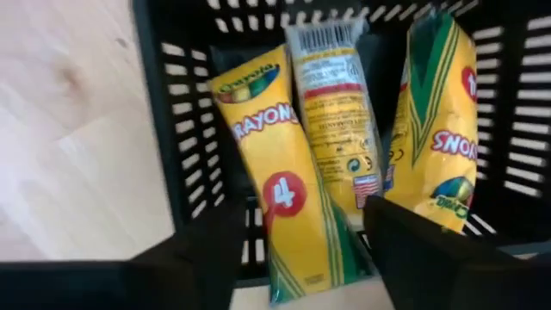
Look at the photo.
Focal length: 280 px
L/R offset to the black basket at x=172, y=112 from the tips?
1.7 in left
